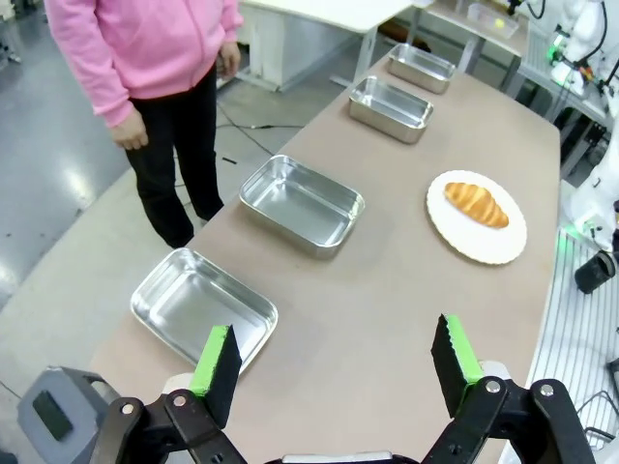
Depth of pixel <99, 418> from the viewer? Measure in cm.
approximately 73.4 centimeters
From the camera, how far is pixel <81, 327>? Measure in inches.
approximately 51.6 inches
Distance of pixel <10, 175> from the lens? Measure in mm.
approximately 1705 millimeters
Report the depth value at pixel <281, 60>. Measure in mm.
approximately 2079 millimeters
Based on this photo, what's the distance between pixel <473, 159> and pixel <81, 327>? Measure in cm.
approximately 162.4 centimeters
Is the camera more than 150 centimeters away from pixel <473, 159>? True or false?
false
